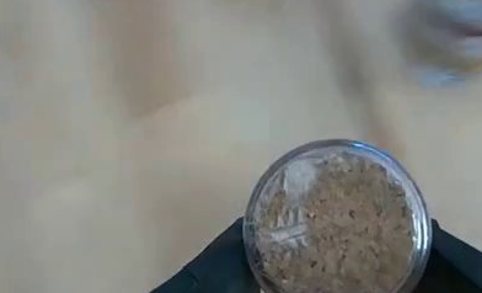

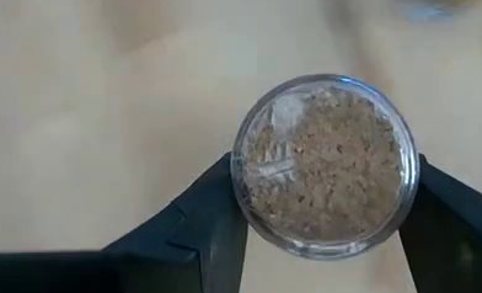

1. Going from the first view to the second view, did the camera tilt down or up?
Down.
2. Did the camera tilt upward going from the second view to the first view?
Yes.
